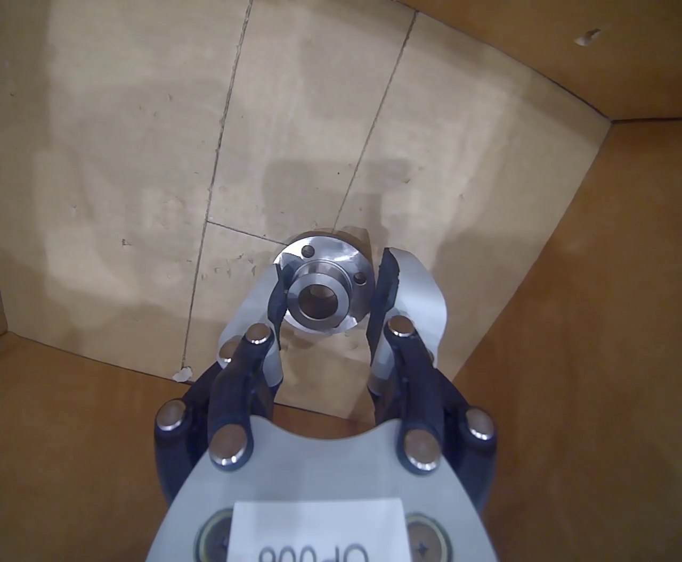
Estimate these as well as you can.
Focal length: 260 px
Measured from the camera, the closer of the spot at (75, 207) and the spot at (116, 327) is the spot at (75, 207).
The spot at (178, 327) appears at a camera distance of 0.149 metres.
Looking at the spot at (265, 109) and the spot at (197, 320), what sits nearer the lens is the spot at (265, 109).
